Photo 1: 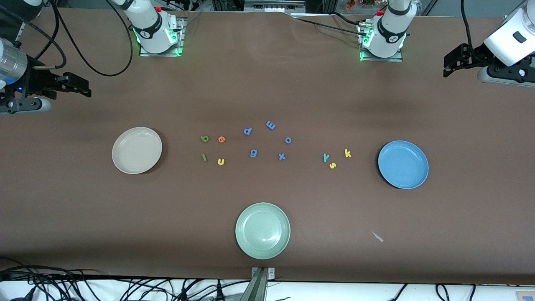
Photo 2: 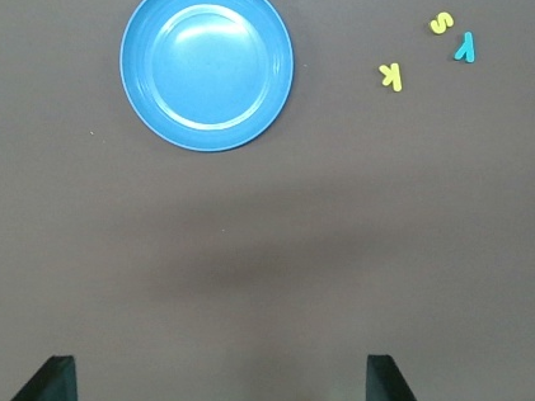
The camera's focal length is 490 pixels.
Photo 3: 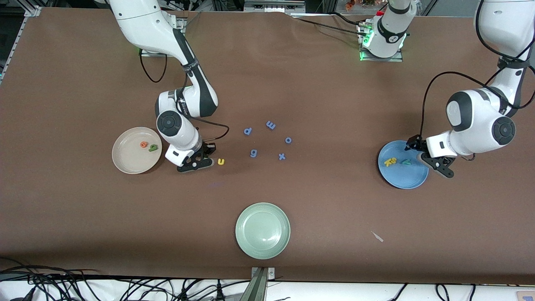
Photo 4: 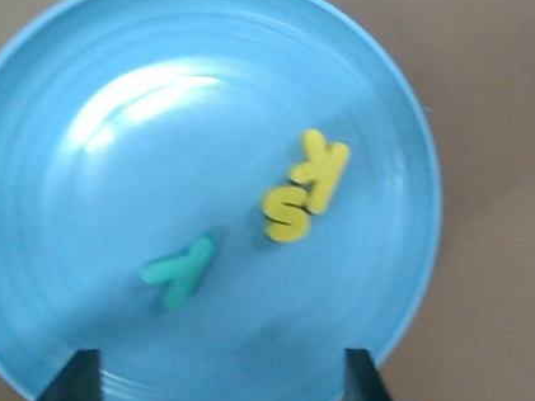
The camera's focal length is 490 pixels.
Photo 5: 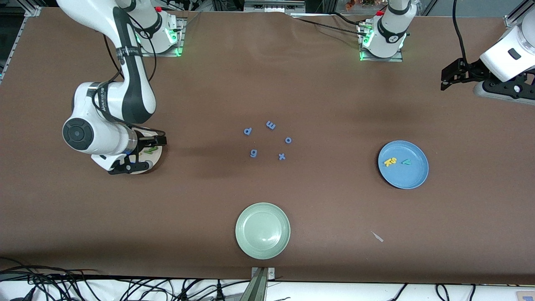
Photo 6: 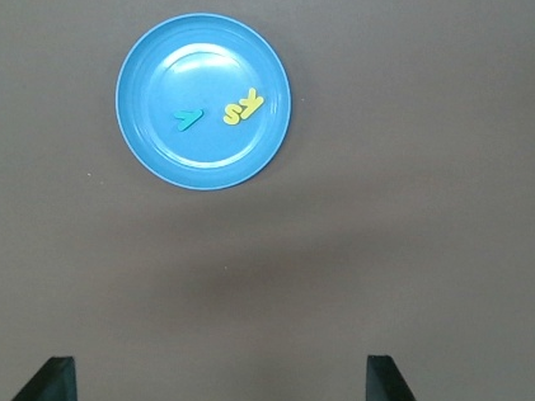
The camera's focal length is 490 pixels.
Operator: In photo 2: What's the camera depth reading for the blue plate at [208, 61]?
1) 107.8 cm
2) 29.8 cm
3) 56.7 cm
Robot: 3)
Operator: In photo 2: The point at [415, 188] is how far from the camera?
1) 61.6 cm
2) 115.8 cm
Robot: 1)
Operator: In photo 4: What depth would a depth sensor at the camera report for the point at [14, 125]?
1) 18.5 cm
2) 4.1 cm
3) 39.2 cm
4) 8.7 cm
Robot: 1)
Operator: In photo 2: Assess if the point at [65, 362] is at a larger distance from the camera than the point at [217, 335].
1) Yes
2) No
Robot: 2)
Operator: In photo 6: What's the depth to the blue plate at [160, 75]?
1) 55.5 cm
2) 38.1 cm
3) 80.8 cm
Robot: 1)
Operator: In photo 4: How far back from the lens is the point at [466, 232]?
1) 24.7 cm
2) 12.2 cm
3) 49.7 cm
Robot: 1)
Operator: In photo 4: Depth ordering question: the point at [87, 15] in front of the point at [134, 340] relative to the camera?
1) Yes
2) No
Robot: 1)
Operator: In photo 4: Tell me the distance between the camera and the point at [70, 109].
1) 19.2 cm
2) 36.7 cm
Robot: 1)
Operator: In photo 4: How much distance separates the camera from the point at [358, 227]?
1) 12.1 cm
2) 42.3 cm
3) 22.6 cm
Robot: 3)
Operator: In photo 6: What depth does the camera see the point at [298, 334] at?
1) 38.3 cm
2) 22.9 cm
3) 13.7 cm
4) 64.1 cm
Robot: 4)
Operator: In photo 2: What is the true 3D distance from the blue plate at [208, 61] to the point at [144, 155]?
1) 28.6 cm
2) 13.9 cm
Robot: 2)
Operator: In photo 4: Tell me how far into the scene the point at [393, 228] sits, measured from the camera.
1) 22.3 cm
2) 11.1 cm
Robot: 1)
